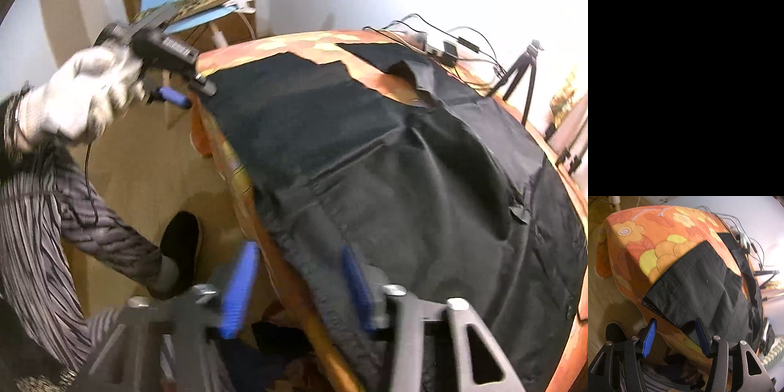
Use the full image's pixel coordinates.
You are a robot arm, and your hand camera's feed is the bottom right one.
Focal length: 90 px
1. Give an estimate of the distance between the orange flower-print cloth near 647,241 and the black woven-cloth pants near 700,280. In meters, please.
~0.106 meters.
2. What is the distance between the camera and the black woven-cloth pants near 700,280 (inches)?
~5.9 inches.
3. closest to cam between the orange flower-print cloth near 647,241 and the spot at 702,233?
The orange flower-print cloth near 647,241.
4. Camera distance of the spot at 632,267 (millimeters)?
~110 millimeters.
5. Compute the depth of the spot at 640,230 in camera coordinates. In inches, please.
~4.4 inches.
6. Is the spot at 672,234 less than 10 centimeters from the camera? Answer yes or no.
No.
